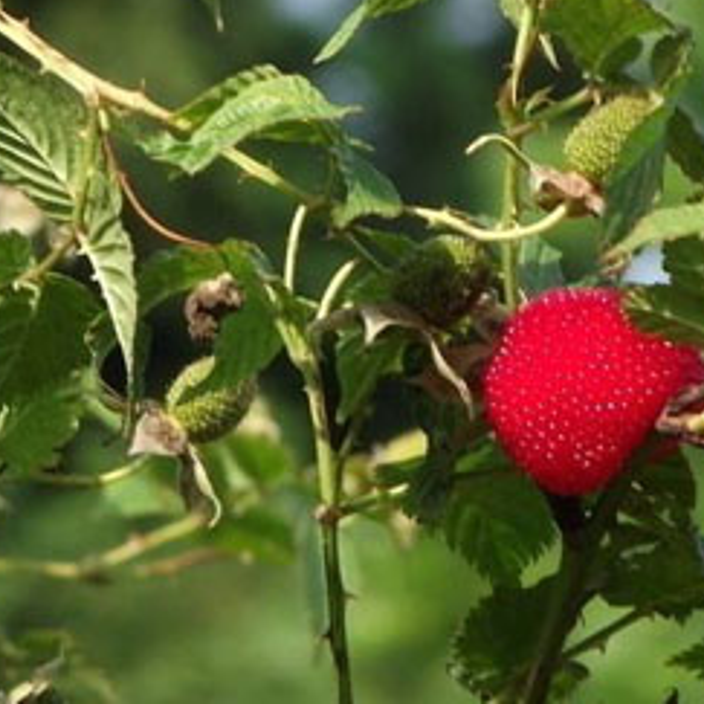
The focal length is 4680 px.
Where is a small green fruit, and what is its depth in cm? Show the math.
Pixel: (441, 279)
Endpoints: (395, 299), (488, 259)
Size in pixels = sqrt((488 - 395)^2 + (299 - 259)^2) = 101 px
Physical size: about 1.1 cm
Depth = focal length * physical size / size in pixels = 4680 * 1.1 / 101 = 51.0 cm
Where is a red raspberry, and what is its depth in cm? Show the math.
Pixel: (580, 389)
Endpoints: (505, 450), (650, 334)
Size in pixels = sqrt((650 - 505)^2 + (450 - 334)^2) = 186 px
Physical size: about 2.0 cm
Depth = focal length * physical size / size in pixels = 4680 * 2.0 / 186 = 50.3 cm
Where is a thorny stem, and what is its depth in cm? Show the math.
Pixel: (577, 580)
Endpoints: (528, 702), (644, 447)
Size in pixels = sqrt((644 - 528)^2 + (702 - 447)^2) = 280 px
Physical size: about 3.2 cm
Depth = focal length * physical size / size in pixels = 4680 * 3.2 / 280 = 53.5 cm
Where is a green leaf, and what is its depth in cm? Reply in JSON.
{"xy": [39, 157], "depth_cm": 50.2}
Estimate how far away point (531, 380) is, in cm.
49.9
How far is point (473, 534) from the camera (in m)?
0.561
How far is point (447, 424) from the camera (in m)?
0.530
